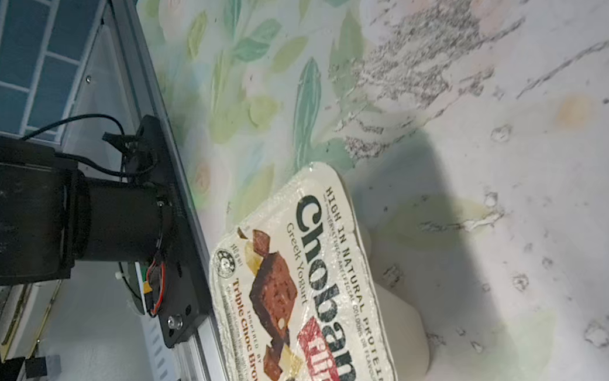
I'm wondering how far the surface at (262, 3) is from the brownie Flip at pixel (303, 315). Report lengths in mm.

Approximately 213 millimeters.

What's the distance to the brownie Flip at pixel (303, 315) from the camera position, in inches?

I'd estimate 6.7 inches.

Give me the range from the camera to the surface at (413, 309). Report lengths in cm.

Roughly 17.1 centimeters.

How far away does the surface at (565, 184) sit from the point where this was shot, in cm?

About 13.4 centimeters from the camera.

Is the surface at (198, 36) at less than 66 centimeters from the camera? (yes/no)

yes

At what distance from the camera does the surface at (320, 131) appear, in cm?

Roughly 23.9 centimeters from the viewpoint.

